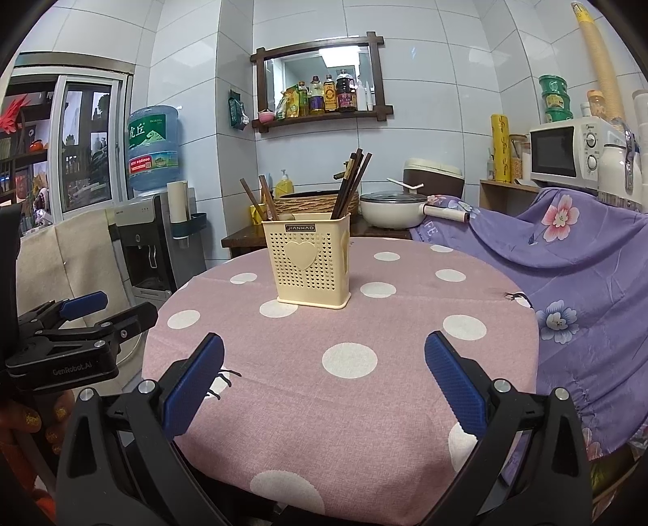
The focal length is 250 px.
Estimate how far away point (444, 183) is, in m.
1.01
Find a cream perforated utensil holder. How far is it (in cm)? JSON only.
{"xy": [309, 247], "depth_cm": 40.6}
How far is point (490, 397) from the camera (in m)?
0.06
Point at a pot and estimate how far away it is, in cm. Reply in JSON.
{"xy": [399, 211], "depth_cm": 88.8}
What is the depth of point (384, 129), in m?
1.19
